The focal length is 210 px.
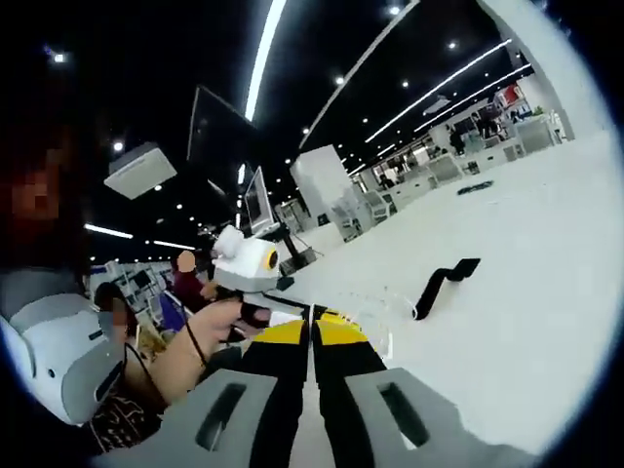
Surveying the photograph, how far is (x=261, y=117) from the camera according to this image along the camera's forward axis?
3.010m

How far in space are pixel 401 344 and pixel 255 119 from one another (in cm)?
362.1

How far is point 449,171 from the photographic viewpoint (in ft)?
6.364

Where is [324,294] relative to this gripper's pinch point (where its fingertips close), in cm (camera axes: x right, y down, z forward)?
(1.7, 6.9, 27.2)

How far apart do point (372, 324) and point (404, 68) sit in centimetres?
426.0

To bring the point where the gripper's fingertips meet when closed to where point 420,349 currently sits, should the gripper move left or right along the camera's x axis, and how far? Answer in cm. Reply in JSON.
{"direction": "right", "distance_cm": 9.0}

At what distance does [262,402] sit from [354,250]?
24.46 inches

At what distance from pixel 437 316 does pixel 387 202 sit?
10.845 feet

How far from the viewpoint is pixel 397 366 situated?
0.143 m

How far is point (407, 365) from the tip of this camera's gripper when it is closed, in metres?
0.095

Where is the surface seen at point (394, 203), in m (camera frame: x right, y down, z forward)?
(1.318, -0.465, 3.024)

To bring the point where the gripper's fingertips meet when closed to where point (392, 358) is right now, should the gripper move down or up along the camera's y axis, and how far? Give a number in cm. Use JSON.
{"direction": "down", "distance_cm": 6.2}

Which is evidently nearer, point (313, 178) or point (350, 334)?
point (350, 334)

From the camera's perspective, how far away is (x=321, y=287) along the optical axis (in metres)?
0.448

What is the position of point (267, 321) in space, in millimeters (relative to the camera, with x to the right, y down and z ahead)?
(-47, 98, 211)

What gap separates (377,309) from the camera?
25.5 cm

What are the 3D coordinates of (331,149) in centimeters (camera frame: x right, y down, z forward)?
(52.0, -207.1, 482.9)

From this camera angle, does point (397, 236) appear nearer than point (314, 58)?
Yes

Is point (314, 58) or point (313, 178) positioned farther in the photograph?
point (313, 178)

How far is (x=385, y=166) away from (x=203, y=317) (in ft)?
16.819

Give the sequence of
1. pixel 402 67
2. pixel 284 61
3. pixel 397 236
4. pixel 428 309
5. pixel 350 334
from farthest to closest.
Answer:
1. pixel 402 67
2. pixel 284 61
3. pixel 397 236
4. pixel 428 309
5. pixel 350 334

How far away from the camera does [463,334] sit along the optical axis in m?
0.129

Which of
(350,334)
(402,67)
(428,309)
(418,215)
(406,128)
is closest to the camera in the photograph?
(350,334)

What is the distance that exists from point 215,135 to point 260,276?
0.809 meters

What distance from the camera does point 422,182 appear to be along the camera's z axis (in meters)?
2.404

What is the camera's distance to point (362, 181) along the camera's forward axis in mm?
4946

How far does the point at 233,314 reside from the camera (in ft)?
0.717
